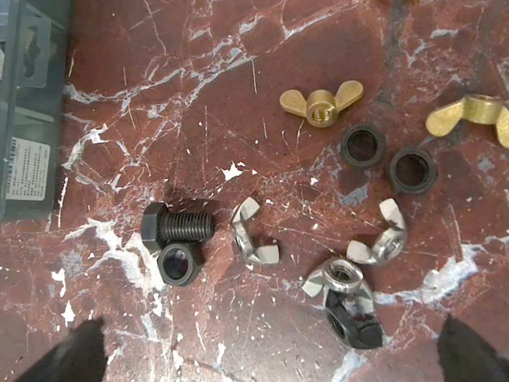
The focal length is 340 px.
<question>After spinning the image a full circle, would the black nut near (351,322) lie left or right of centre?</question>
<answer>right</answer>
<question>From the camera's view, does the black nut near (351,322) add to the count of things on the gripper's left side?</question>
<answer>no</answer>
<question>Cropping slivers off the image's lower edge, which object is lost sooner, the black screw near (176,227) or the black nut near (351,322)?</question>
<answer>the black nut</answer>
